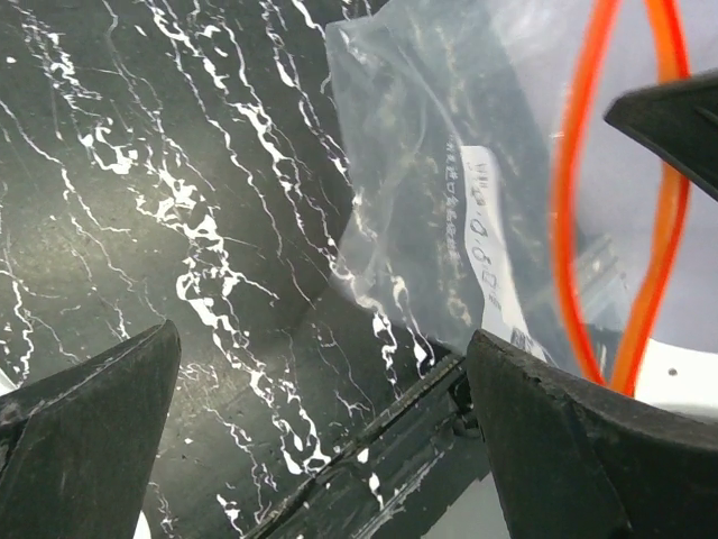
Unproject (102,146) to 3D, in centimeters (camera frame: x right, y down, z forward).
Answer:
(-19.9, -9.6, 36.4)

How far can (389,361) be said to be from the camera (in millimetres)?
497

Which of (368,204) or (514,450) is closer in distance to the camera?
(514,450)

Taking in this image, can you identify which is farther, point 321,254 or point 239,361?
point 321,254

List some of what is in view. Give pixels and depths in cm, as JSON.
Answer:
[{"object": "bag", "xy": [421, 202], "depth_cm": 54.5}]

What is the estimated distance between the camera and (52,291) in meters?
0.333

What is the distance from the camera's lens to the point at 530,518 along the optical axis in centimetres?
10.2

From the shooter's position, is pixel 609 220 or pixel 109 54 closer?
pixel 109 54

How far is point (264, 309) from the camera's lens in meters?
0.426

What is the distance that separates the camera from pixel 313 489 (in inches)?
17.17

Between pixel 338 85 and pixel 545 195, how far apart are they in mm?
338

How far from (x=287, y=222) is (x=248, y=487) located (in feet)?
0.767

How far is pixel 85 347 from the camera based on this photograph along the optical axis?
1.124ft

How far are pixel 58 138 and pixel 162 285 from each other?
133 mm

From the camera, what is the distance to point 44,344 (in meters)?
0.328

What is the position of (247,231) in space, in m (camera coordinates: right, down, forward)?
(-0.099, -0.033, 0.425)

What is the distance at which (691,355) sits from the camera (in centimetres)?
43.6

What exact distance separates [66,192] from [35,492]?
1.089ft
